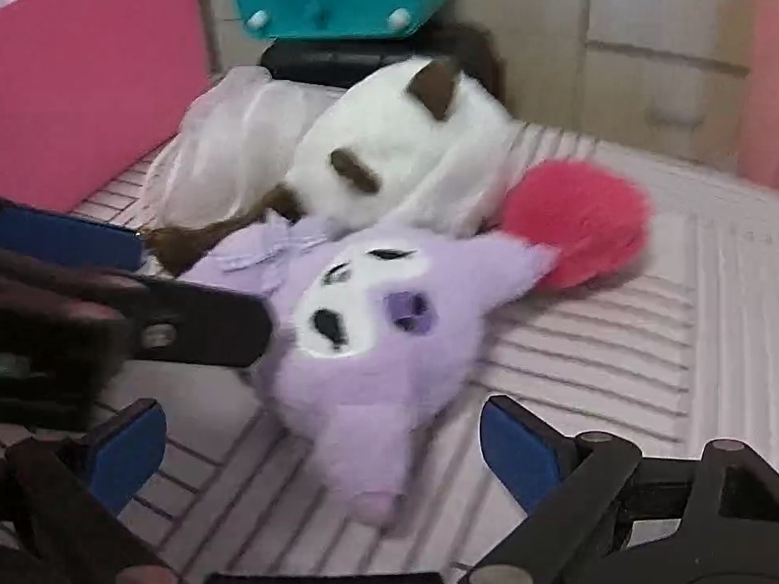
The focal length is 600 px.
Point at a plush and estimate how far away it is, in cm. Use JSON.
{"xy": [378, 315], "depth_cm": 16.4}
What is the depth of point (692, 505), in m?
0.064
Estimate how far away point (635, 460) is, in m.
0.084
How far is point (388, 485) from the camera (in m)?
0.142
